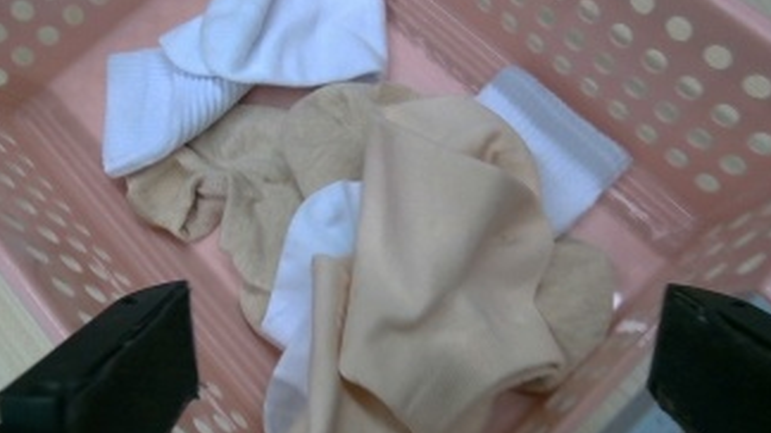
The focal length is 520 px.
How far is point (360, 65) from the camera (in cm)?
23.4
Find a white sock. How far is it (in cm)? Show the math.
Position in the image: (581, 158)
Edge pixels: (485, 88), (596, 199)
Size in the image = sqrt((596 - 485)^2 + (199 - 88)^2) = 157 px
True size: about 6.8 cm
Depth = focal length * true size / size in the image = 520 * 6.8 / 157 = 22.5 cm
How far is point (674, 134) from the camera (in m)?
0.197
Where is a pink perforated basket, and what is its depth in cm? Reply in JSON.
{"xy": [738, 212], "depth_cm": 18.9}
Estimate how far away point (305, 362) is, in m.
0.197
